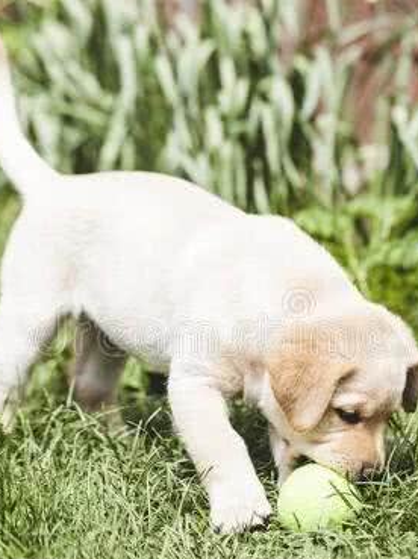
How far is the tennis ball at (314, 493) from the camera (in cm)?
277.3
